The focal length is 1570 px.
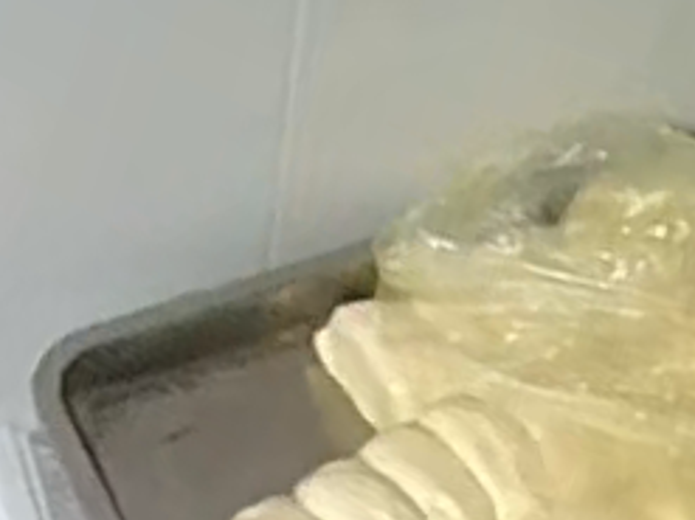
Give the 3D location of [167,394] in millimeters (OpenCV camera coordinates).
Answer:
(-92, 69, 796)

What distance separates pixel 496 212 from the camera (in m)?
0.766

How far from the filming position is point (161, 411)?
78.9 cm

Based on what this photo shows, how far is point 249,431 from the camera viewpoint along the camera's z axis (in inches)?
31.55

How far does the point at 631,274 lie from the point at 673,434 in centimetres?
7.6

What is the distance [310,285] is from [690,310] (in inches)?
8.11

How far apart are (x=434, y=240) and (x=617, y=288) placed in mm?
89

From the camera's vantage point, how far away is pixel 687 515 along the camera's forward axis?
71.4 centimetres

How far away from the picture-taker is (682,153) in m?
0.770

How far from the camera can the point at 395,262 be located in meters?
0.778

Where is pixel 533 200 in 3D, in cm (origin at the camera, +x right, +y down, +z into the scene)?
(8.8, -2.8, 76.8)

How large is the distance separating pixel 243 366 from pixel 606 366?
0.195 meters

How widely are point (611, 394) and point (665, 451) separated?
35 millimetres

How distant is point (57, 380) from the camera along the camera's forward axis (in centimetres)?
75.8

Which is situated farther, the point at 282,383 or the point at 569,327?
the point at 282,383

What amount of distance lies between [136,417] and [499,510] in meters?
0.187

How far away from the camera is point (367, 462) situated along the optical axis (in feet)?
2.447

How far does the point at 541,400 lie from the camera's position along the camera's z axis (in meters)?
0.744

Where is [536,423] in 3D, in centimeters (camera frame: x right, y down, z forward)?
(8.8, 7.7, 74.3)
